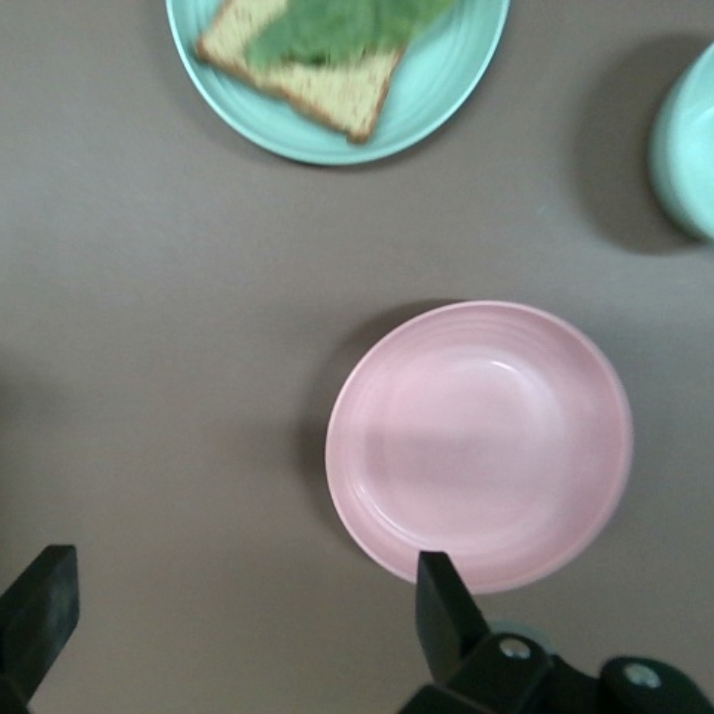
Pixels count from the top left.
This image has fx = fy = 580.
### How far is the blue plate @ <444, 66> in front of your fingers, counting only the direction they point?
0.205 m

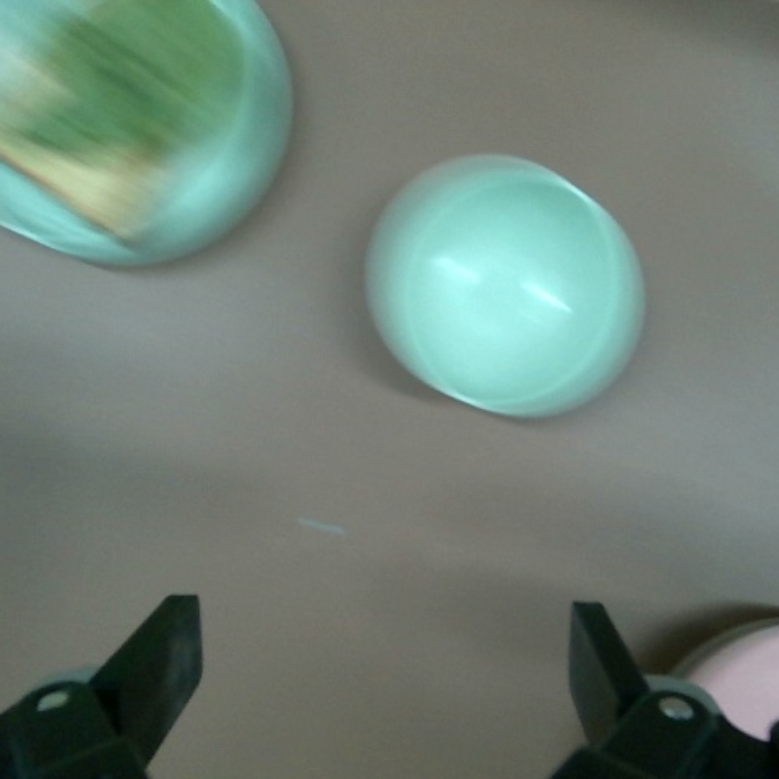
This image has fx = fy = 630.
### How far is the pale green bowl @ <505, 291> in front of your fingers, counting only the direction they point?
0.232 m

